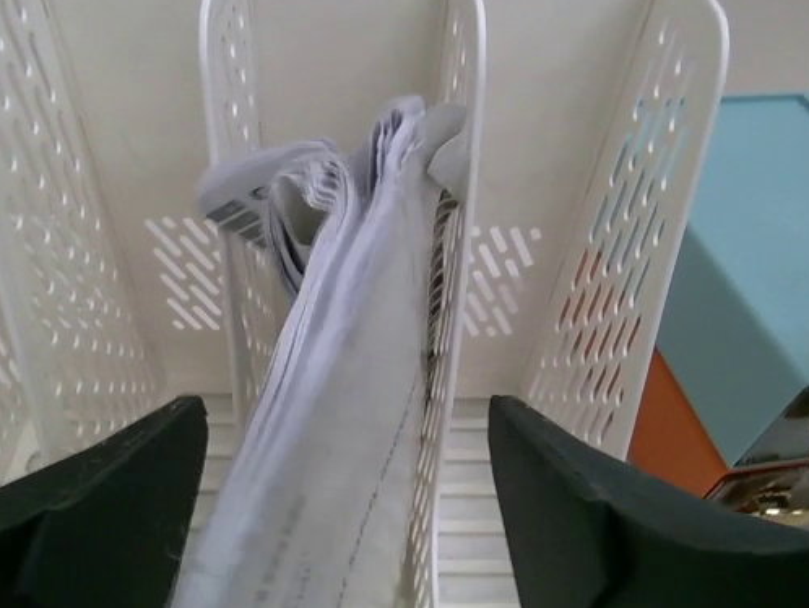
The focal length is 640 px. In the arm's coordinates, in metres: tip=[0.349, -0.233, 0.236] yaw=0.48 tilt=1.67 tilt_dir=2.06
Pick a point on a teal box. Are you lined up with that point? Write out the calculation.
Teal box: pixel (772, 321)
Where the gripper would land if it went straight down: (338, 553)
Gap right in the picture ≈ 0.188 m
Gap up in the picture ≈ 0.108 m
Picture right, in the arm's axes = (cos(yaw), sin(yaw)) = (cos(0.48), sin(0.48)) = (0.887, 0.462)
Picture up, in the arm's axes = (-sin(yaw), cos(yaw)) = (-0.462, 0.887)
Move = gap right × picture right + gap up × picture up = 0.188 × (0.887, 0.462) + 0.108 × (-0.462, 0.887) = (0.117, 0.183) m
Target = tip + move = (0.349, -0.233) + (0.117, 0.183) = (0.466, -0.050) m
Length of the move = √(0.117² + 0.183²) = 0.217 m
Lined up (within 0.02 m)? 0.217 ≥ 0.02, so no
